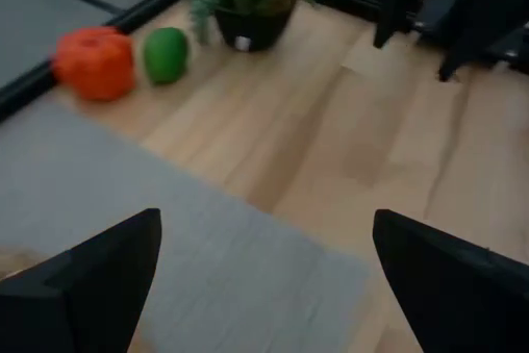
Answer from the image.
Is the gripper going to be short of the fruit at (167, 44) even after moving 600 millimetres in the direction it points? True or false?
false

Advance the TCP 80 millimetres along its approach direction: would it remain short of the grey placemat at (256, 292)? True or false?
true

Relative to the gripper, how far over to the left or right is the fruit at (167, 44)?
left by 89 millimetres

